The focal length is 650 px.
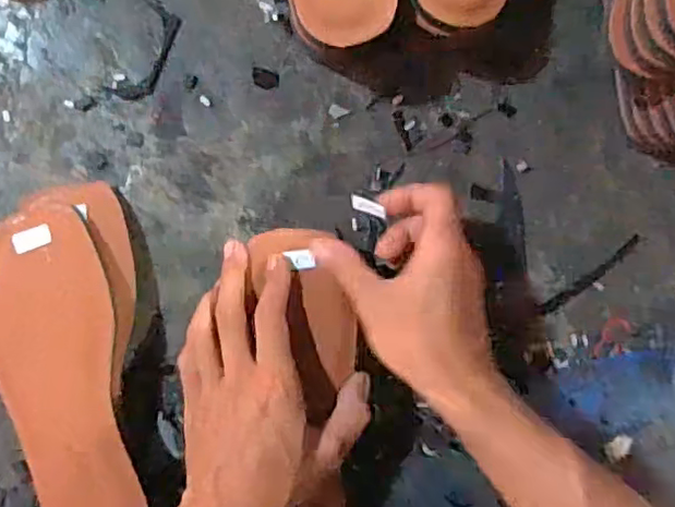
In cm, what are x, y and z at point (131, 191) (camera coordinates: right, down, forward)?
(-15.1, -4.6, 46.3)

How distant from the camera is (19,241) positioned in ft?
1.391

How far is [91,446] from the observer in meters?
0.431

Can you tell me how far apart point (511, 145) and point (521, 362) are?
0.159 m

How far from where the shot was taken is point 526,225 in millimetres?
504

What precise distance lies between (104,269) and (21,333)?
0.067m

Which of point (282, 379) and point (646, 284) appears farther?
point (646, 284)

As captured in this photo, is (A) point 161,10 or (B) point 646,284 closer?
(A) point 161,10

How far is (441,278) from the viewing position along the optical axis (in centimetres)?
38.1

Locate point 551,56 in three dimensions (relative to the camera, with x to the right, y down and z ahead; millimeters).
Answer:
(161, -150, 486)

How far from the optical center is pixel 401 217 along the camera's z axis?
0.421m

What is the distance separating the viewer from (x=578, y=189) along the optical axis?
506 millimetres

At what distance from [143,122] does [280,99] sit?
103 mm

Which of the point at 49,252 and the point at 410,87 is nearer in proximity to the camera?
the point at 49,252

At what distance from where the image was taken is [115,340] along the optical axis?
0.436 meters

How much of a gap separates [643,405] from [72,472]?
0.400 m

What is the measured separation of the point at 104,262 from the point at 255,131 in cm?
14.2

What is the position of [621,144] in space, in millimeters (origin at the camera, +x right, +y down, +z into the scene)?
(215, -85, 504)

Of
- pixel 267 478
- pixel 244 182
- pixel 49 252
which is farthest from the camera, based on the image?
pixel 244 182

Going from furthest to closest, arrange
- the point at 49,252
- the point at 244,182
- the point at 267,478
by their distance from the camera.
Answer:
the point at 244,182, the point at 49,252, the point at 267,478

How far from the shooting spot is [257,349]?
0.399 metres

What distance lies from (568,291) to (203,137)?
29.8 cm

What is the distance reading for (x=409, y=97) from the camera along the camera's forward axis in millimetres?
481
